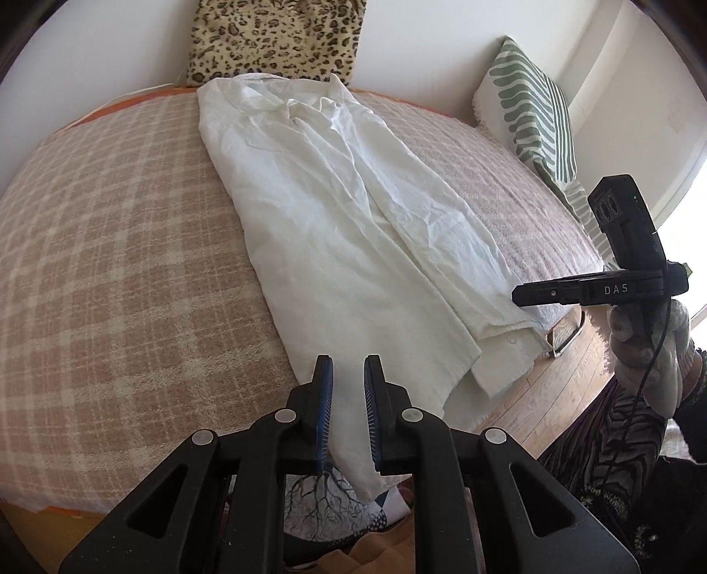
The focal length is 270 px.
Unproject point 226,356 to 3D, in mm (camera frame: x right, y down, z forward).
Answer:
(-65, 34, 131)

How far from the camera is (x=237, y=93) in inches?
10.30

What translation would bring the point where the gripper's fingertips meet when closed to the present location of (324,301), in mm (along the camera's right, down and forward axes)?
(-13, -30, 12)

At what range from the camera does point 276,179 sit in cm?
18.5

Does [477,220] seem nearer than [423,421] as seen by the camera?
No

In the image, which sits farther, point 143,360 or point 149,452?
point 143,360

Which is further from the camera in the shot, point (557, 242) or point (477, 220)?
point (557, 242)

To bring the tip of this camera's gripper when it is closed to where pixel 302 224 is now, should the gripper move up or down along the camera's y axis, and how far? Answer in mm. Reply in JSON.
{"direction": "up", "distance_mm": 78}

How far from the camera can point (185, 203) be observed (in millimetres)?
177

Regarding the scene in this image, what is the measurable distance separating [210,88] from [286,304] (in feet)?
1.227

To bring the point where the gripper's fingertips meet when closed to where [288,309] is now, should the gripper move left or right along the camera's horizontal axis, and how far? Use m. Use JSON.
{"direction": "left", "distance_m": 0.032}

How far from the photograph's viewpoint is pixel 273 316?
0.145m

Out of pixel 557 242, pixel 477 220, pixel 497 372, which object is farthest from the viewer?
pixel 557 242

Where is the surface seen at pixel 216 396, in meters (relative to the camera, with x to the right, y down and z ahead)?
(-0.067, 0.052, 0.117)

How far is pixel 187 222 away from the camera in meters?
0.168

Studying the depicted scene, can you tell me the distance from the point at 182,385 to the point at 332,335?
84 mm

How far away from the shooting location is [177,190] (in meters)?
0.182

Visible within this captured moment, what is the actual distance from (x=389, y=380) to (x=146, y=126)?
15.89 inches

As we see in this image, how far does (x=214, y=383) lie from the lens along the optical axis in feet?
0.395

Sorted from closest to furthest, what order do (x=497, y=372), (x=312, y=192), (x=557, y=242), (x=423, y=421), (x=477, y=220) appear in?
(x=423, y=421), (x=497, y=372), (x=312, y=192), (x=477, y=220), (x=557, y=242)

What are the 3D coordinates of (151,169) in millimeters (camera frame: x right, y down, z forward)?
(-190, -119, 190)

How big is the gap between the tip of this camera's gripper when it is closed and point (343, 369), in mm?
5

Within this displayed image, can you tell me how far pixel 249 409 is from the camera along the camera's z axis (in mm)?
121

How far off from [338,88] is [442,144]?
20.3cm

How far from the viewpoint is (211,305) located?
0.142m

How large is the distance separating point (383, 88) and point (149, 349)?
2.559 ft

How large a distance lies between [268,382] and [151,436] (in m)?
0.073
